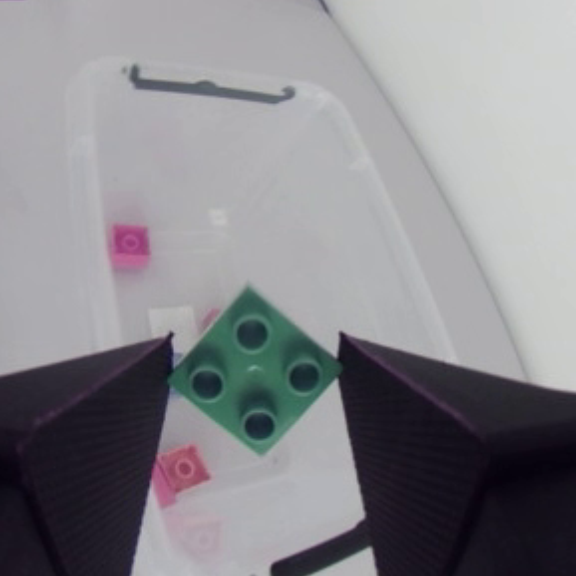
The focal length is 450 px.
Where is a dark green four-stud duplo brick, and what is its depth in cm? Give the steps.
Position in the image: (254, 369)
Edges: (213, 420), (296, 325)
Apparent size = √((296 − 213)² + (420 − 325)²) = 126 px
Physical size ≈ 3.5 cm
Distance = focal length × physical size / apparent size = 450 × 3.5 / 126 = 12.5 cm
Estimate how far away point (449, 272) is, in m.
0.556
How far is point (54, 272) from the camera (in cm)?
34.4
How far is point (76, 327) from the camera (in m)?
0.329
